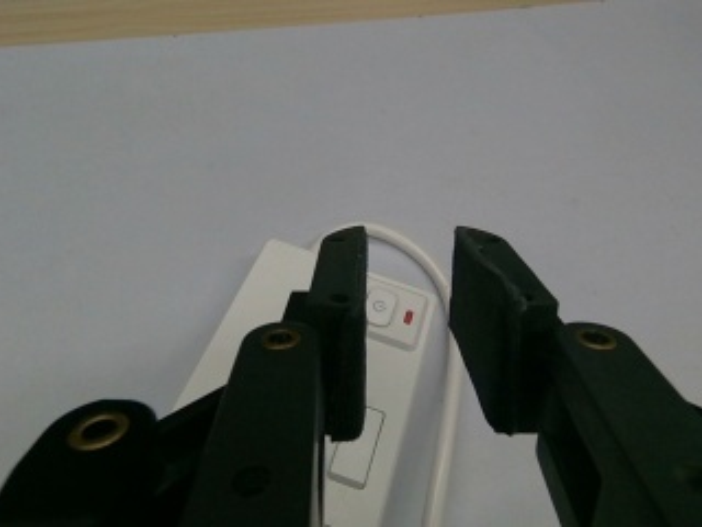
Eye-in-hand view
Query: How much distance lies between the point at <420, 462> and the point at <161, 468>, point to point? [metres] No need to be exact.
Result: 0.15 meters
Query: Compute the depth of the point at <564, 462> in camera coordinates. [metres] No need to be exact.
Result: 0.07 meters
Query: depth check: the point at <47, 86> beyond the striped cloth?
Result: can't see any striped cloth
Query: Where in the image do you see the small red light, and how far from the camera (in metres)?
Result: <409, 317>, 0.21 meters
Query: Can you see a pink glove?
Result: nope
